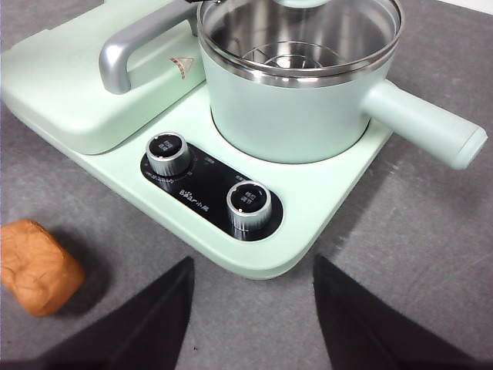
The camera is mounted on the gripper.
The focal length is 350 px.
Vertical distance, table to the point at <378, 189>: 0.000 metres
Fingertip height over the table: 0.165 metres
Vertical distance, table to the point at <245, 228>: 0.060 metres
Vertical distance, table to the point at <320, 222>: 0.054 metres
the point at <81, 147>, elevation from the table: 0.066 metres
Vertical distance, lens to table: 0.282 metres
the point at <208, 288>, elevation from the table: 0.000 metres
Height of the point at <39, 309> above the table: 0.034 metres
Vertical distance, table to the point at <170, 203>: 0.055 metres
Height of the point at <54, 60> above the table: 0.090 metres
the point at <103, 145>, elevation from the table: 0.066 metres
